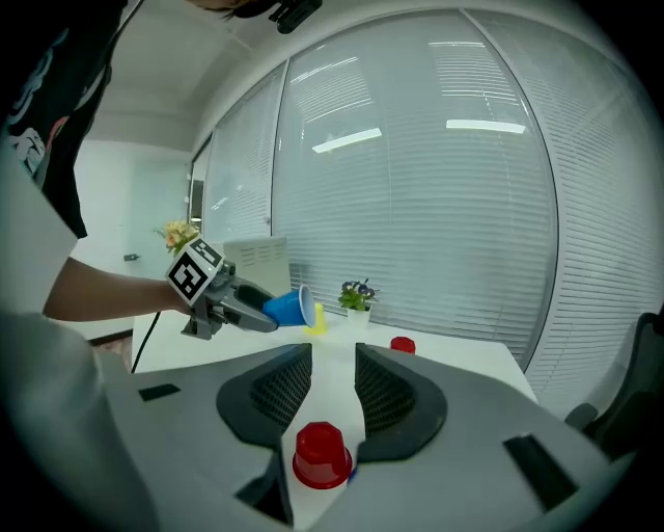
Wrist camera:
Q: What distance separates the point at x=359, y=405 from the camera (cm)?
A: approximately 20.9 cm
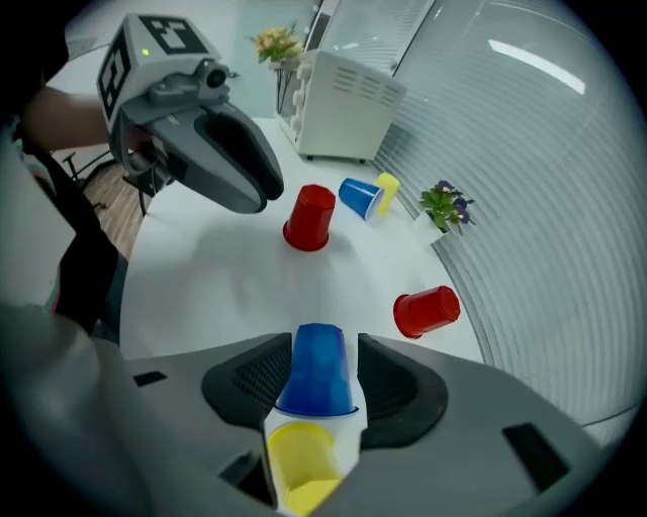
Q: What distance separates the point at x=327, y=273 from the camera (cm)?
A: approximately 21.7 cm
